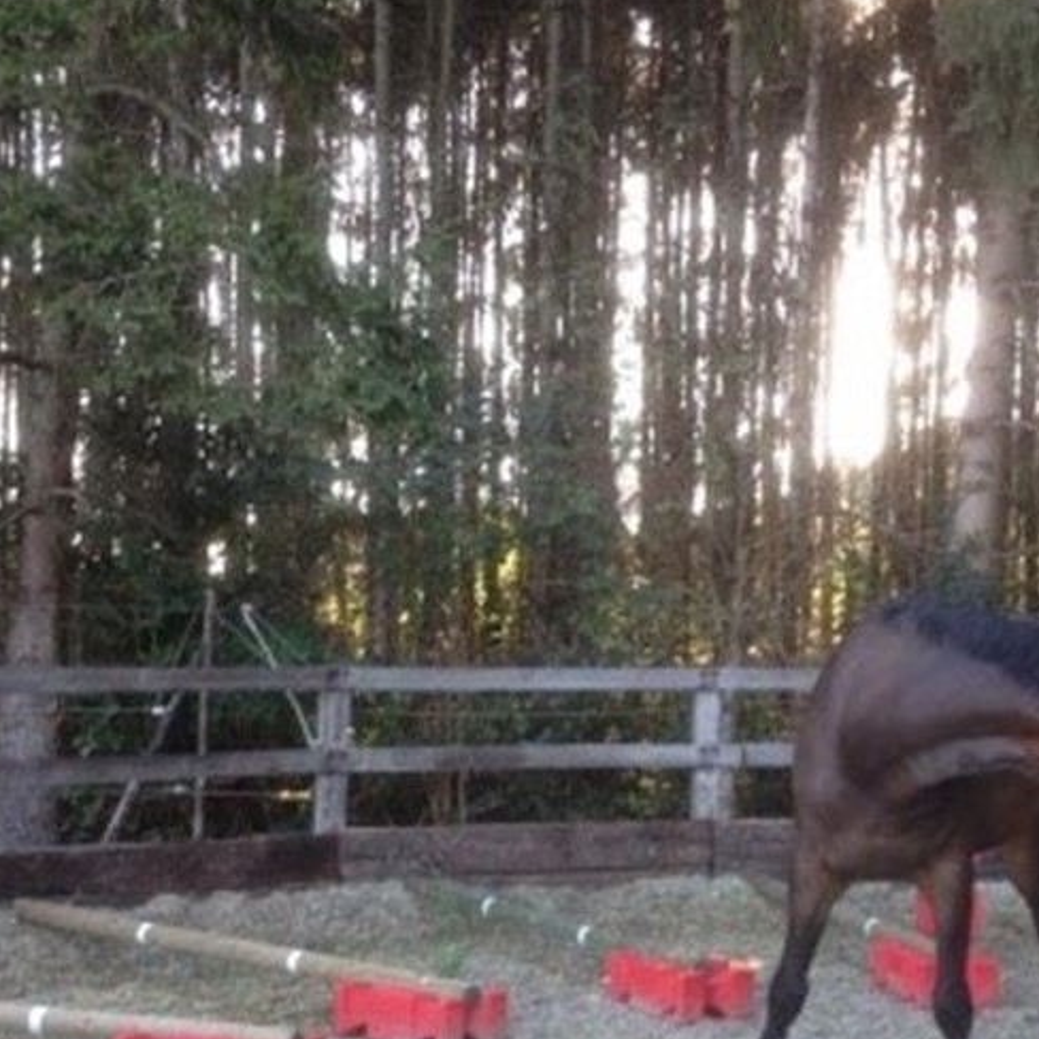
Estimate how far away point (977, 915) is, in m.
8.117
